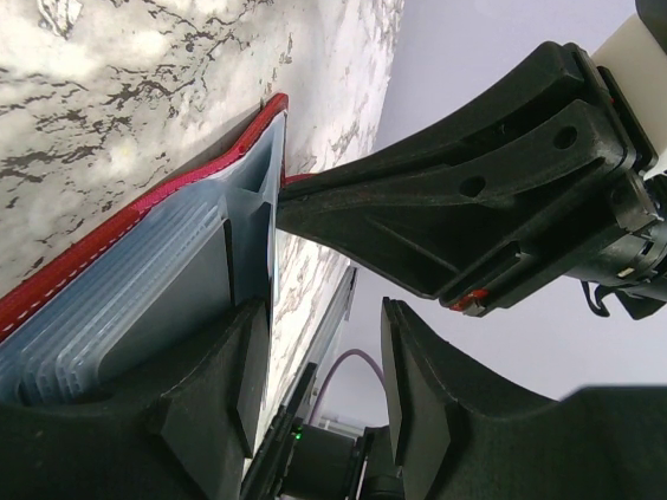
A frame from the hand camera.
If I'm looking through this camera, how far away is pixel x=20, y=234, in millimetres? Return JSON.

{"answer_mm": 78}

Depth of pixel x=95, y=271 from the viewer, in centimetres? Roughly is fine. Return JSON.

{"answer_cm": 9}

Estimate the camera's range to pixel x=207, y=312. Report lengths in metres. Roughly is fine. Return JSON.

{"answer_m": 0.12}

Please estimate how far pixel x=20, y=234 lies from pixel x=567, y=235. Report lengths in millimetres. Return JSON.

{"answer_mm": 166}

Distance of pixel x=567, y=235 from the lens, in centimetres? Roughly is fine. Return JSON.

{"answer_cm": 17}

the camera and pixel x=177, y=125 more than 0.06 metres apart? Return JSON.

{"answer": true}

